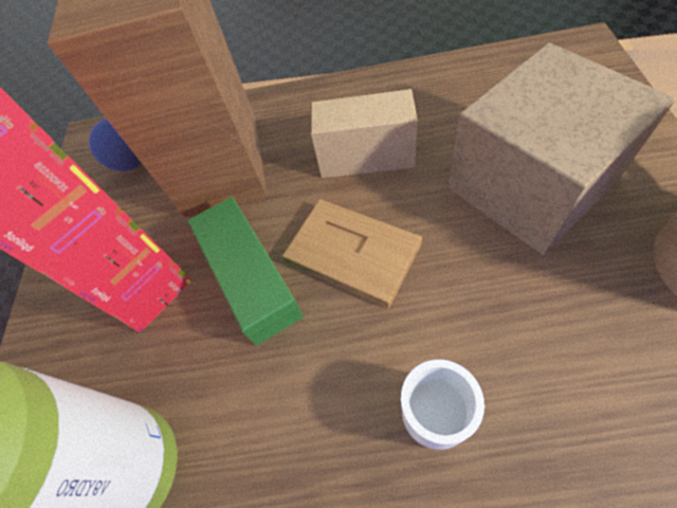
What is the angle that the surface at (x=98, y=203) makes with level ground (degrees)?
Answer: 90
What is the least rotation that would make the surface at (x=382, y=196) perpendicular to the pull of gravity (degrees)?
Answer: 0
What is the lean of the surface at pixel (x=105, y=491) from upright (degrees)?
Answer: 0
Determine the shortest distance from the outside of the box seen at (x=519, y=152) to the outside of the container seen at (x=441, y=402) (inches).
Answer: 4
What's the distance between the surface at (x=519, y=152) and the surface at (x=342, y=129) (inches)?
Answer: 4
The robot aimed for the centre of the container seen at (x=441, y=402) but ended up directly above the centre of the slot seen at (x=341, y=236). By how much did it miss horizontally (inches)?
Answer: 5
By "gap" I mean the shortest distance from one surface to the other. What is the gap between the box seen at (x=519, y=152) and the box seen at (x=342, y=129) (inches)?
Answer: 1
